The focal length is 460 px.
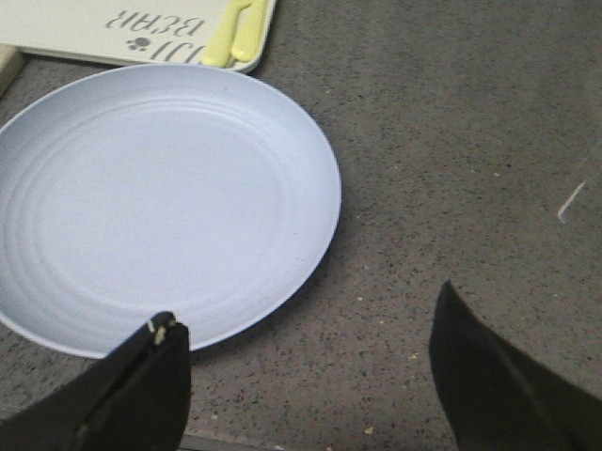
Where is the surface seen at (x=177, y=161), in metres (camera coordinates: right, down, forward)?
(-0.088, -0.039, 0.337)

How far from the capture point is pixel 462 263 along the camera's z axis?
29.8 cm

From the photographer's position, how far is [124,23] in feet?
1.391

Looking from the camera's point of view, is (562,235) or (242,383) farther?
(562,235)

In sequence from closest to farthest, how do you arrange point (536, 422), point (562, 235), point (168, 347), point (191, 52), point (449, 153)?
point (536, 422), point (168, 347), point (562, 235), point (449, 153), point (191, 52)

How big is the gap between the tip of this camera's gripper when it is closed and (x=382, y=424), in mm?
152

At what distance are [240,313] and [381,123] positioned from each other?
19.5 cm

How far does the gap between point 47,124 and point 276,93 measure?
161 millimetres

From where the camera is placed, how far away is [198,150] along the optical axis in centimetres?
34.1

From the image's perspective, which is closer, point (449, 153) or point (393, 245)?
point (393, 245)

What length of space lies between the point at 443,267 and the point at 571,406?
0.761ft

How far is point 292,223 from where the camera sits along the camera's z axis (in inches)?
11.91

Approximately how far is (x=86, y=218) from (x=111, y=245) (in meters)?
0.030

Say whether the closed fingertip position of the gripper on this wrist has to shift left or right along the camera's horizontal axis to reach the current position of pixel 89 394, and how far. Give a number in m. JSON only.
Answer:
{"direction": "left", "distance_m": 0.037}

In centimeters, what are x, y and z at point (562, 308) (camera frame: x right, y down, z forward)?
(16.1, 5.7, 28.3)

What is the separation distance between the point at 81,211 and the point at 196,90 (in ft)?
0.403

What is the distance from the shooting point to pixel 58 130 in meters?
0.330

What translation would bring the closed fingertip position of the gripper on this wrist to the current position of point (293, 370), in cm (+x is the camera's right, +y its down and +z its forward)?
(-0.6, 5.4, 13.8)

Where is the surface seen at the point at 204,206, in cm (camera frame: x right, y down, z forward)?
(-6.3, -0.6, 31.4)

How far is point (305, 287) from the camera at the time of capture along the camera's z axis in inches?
11.22

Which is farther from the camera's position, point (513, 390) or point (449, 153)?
point (449, 153)

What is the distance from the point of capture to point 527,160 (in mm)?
352

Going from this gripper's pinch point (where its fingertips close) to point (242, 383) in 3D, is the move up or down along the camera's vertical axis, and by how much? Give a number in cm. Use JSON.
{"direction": "down", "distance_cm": 5.9}

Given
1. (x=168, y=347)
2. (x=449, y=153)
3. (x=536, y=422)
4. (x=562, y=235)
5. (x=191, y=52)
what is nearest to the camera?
(x=536, y=422)

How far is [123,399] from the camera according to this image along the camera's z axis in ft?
0.262

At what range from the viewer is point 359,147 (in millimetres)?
354

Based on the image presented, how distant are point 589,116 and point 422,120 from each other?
0.457 ft
